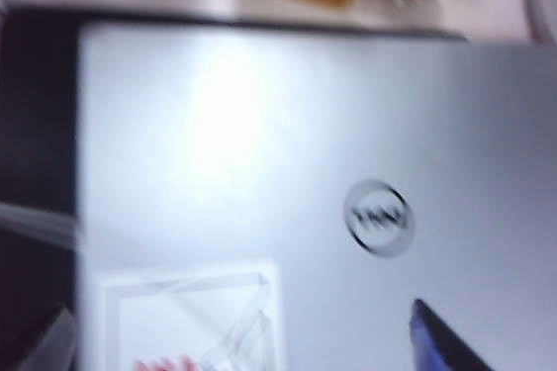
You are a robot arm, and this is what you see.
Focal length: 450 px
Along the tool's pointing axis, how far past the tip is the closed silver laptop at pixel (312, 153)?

0.157 m.

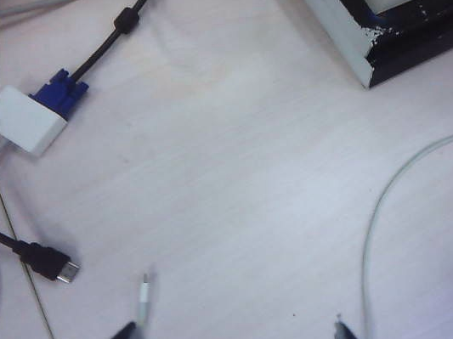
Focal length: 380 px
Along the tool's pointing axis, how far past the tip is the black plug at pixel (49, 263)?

0.156 m.

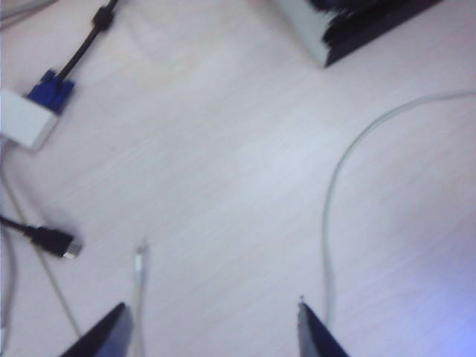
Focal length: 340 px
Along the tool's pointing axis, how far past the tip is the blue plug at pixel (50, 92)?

0.259 m.

